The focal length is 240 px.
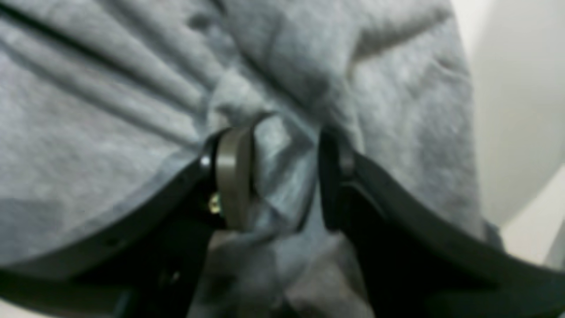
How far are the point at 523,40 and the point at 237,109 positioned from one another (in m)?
0.210

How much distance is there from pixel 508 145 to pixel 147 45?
9.35 inches

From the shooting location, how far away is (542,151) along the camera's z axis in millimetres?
188

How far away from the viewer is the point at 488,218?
7.10 inches

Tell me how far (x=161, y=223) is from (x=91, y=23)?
8.2 cm

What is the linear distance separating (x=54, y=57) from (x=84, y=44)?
0.039 ft

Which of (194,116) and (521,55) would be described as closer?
(194,116)

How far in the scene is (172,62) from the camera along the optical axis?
10.1cm

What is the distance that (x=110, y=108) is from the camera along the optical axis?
0.097 metres

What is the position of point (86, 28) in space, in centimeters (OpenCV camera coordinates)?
(-7.3, -4.9, 8.9)

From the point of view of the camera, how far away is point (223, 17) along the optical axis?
0.103 meters

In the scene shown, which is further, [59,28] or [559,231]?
[559,231]

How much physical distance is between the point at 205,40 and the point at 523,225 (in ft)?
0.870

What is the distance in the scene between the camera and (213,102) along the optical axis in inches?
4.10

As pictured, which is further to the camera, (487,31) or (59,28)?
(487,31)

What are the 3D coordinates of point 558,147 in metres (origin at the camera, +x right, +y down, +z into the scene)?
(0.224, -0.009, 0.193)

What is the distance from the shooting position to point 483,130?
0.552 ft

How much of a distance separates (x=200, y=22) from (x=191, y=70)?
20 millimetres

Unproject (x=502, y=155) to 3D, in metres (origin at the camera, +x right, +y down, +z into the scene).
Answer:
(0.162, -0.003, 0.176)

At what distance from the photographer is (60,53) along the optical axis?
9.0cm

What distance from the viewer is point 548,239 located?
0.668 feet
